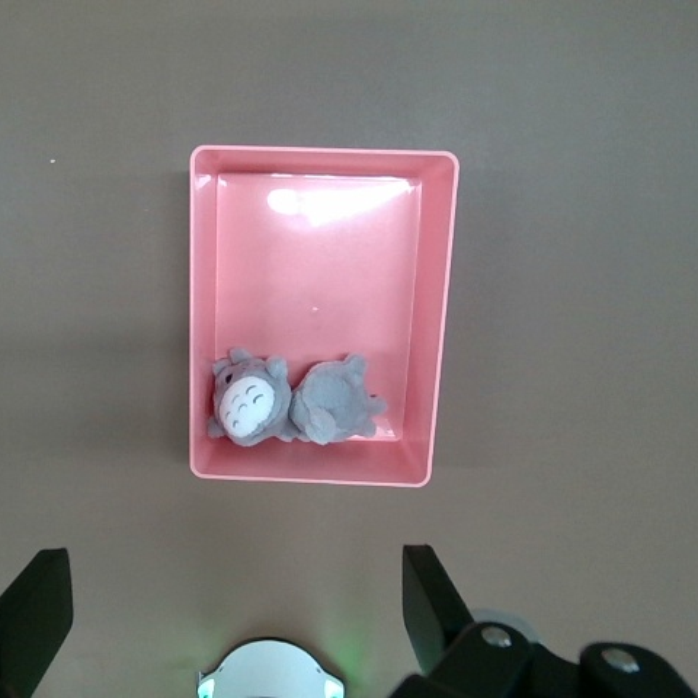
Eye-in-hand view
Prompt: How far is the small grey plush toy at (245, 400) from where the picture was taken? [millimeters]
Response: About 576 mm.

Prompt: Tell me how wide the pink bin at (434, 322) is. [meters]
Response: About 0.245 m.

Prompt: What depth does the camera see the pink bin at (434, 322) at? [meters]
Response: About 0.546 m.

